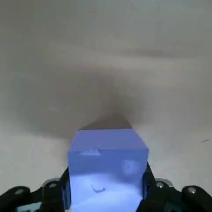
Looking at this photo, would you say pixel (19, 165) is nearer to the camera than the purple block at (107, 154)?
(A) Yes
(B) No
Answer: B
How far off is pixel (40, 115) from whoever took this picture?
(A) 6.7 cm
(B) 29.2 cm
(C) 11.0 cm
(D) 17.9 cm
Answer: D
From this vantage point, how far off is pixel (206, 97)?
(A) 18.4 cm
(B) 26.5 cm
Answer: A
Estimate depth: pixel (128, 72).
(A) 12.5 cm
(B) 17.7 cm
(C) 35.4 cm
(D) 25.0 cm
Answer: B
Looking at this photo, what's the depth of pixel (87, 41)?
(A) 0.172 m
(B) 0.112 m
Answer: A
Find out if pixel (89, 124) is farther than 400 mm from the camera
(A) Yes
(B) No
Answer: B
